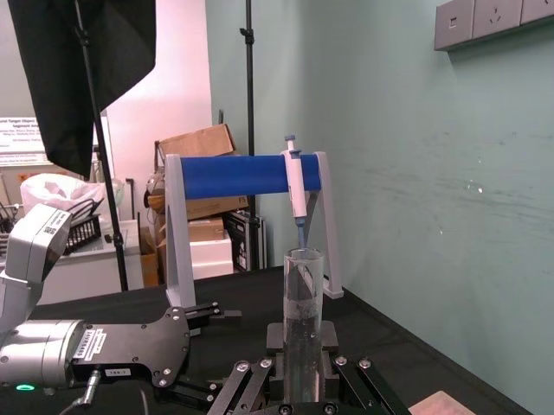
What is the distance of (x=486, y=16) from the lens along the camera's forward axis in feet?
2.033

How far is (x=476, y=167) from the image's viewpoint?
2.319ft

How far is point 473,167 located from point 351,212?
17.75 inches

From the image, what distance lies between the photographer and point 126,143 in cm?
248.1

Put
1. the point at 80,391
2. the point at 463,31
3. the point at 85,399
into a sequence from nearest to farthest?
the point at 85,399 → the point at 80,391 → the point at 463,31

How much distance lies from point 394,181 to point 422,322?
38.3 centimetres

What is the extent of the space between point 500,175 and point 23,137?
2.787 m

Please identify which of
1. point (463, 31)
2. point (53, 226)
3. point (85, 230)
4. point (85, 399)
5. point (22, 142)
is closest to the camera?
point (53, 226)

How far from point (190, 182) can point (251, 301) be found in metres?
0.258

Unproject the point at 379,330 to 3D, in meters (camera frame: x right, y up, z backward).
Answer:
(0.160, -0.190, -0.547)

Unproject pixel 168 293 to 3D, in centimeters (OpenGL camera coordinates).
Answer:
(-21.3, -15.4, -64.8)

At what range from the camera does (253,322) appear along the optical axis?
58.0cm

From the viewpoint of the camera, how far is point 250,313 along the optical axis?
0.610m

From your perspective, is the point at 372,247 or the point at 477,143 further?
the point at 372,247

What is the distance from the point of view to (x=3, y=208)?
1399 mm

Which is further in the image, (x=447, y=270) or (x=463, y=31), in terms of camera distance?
(x=447, y=270)

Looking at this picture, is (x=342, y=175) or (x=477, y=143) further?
(x=342, y=175)

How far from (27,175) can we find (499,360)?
1825mm

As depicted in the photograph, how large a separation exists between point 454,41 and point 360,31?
14.56 inches

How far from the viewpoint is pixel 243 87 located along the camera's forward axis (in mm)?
1917

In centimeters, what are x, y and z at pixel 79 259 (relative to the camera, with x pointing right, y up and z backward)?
(-65.7, -15.3, -110.5)

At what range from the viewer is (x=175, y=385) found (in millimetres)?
288

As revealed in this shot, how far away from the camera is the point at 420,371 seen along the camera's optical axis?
0.451m
